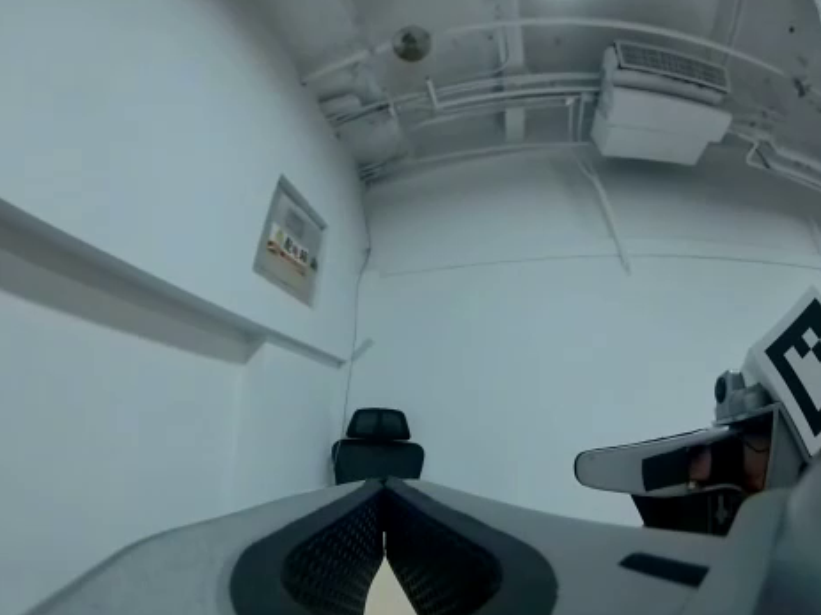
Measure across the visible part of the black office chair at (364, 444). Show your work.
Real size: about 46.1 cm
Edges: (333, 447), (412, 441)
Size in pixels = sqrt((412 - 333)^2 + (447 - 441)^2) = 79 px
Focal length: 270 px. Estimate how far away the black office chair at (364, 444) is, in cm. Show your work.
Depth = focal length * real size / size in pixels = 270 * 46.1 / 79 = 157.6 cm
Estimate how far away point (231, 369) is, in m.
1.09
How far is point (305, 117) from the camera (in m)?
1.36
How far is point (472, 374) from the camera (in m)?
1.49
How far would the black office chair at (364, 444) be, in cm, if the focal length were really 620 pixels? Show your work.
Depth = focal length * real size / size in pixels = 620 * 46.1 / 79 = 361.8 cm
